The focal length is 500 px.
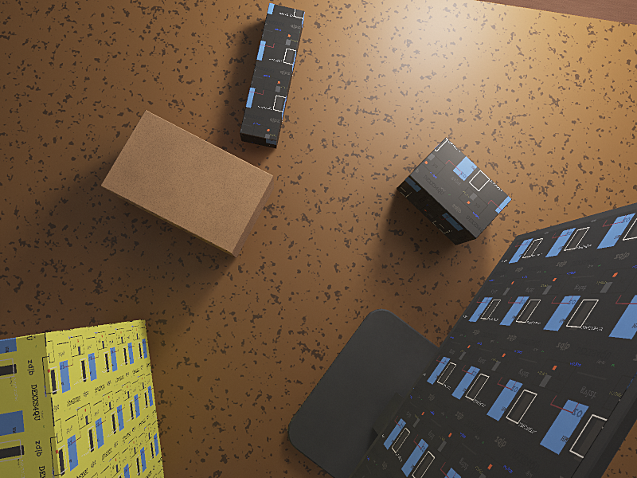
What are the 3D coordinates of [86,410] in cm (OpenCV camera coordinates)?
(-20.4, 15.1, 44.3)

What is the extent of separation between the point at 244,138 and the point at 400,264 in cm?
27.9

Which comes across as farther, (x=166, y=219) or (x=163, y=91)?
(x=163, y=91)

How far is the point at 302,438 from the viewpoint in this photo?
2.164ft

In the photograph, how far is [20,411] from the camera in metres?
0.382

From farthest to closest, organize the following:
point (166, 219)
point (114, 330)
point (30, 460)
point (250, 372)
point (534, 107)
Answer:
point (534, 107) > point (250, 372) > point (166, 219) > point (114, 330) > point (30, 460)

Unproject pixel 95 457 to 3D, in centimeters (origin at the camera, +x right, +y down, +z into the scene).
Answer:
(-19.8, 19.4, 44.6)

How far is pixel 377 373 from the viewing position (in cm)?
67.7

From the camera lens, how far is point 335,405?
66.8 cm

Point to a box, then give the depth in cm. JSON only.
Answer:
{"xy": [272, 76], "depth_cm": 68.9}

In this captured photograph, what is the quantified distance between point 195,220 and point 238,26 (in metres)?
0.308

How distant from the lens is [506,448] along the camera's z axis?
1.146ft

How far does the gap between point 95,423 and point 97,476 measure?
0.146 feet

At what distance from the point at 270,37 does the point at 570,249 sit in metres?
0.474

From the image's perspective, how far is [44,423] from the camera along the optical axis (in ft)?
1.253

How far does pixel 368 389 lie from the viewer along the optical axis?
0.673 meters

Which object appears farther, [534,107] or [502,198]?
[534,107]

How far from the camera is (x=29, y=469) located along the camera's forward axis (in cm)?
37.7
